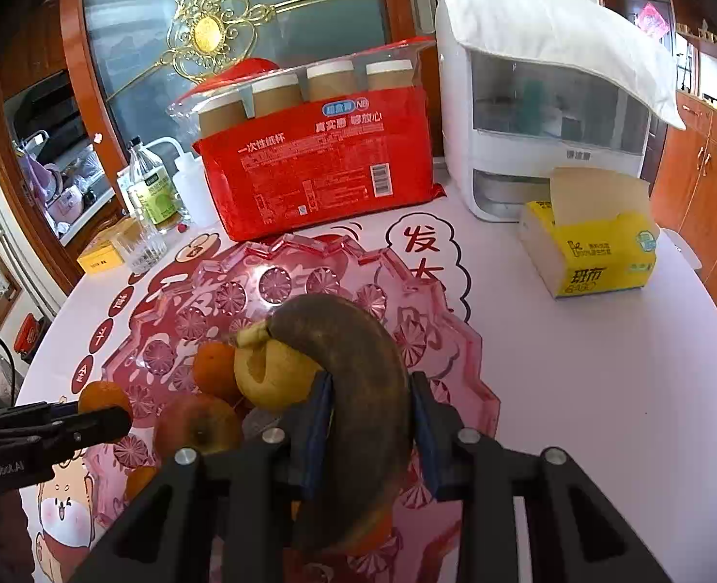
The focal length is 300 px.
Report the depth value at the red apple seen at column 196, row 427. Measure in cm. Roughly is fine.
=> 14 cm
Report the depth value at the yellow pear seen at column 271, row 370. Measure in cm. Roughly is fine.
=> 16 cm
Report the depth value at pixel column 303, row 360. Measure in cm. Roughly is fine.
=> 16 cm
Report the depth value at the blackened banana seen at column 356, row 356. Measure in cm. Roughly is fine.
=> 11 cm
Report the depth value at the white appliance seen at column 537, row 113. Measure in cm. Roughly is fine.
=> 22 cm
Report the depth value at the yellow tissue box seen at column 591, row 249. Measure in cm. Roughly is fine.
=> 20 cm
